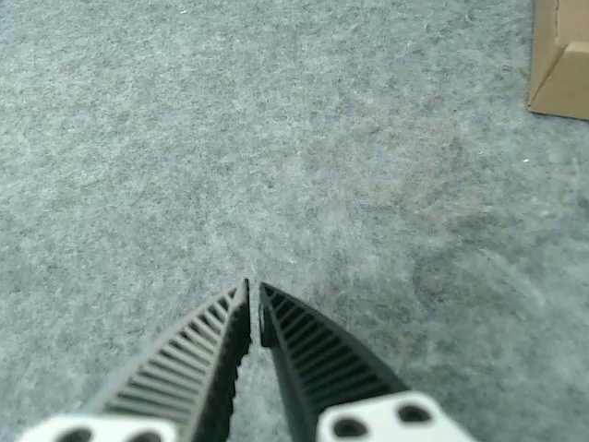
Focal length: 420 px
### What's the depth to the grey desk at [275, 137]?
8.6 inches

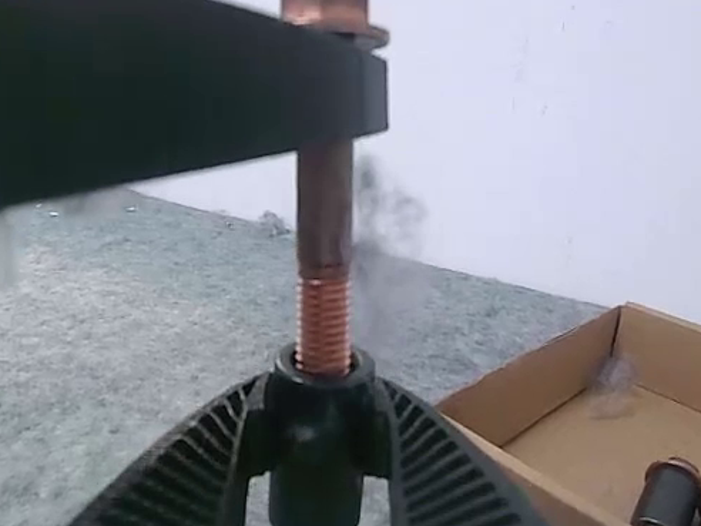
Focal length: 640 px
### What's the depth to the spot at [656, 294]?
16.6 inches

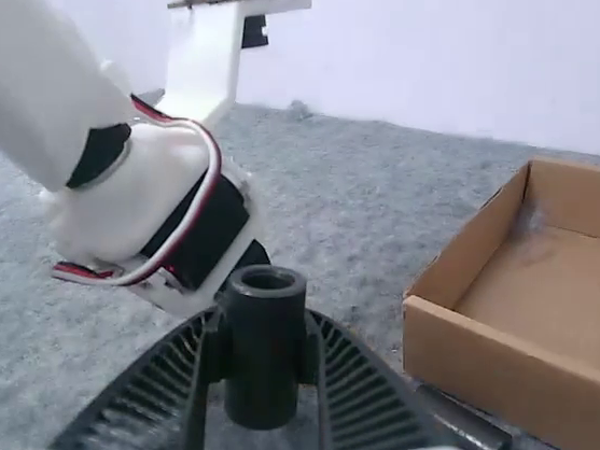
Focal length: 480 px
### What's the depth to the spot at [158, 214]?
5.6 inches

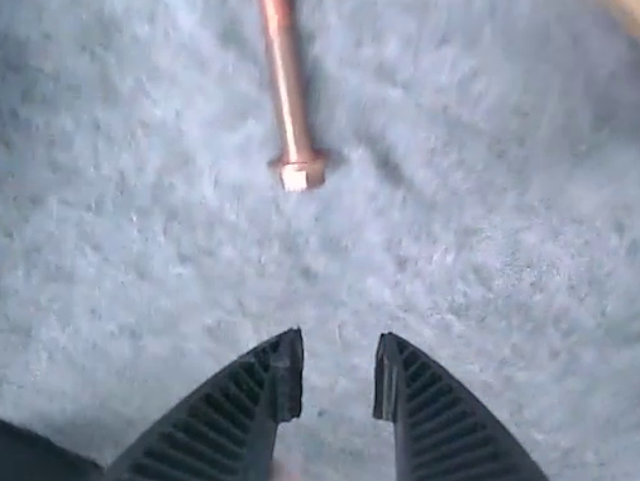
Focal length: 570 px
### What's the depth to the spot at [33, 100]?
7.5 inches

